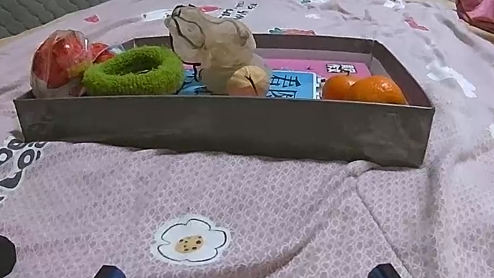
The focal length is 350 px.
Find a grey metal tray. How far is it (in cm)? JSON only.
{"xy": [219, 129], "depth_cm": 20.9}
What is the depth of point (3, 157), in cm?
21.5
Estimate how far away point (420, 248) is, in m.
0.138
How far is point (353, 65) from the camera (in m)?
0.360
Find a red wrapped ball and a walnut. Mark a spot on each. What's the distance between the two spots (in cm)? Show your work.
Red wrapped ball: at (56, 60), depth ≈ 21.8 cm
Walnut: at (248, 80), depth ≈ 24.7 cm
Offset across the image ≈ 14.1 cm
Depth offset = 24.7 - 21.8 = 2.9 cm
Total distance = √(offset across the image² + depth offset²) = √(14.1² + 2.9²) = 14.4 cm
